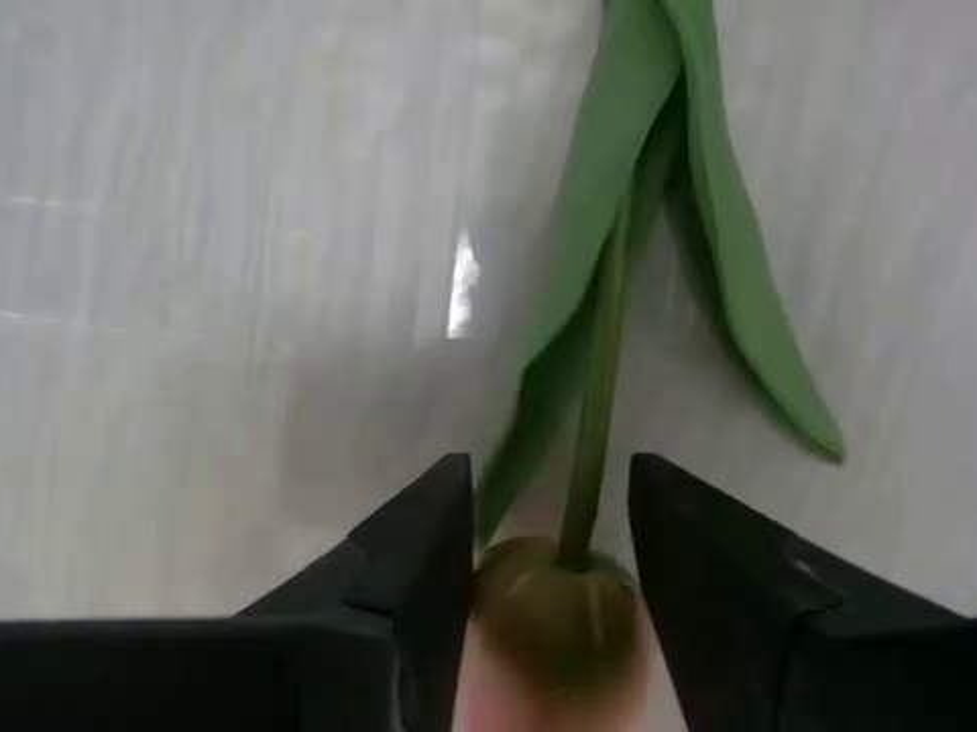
Distance from the claw tips to the stem at (597, 387) is estimated at 1.9 centimetres.
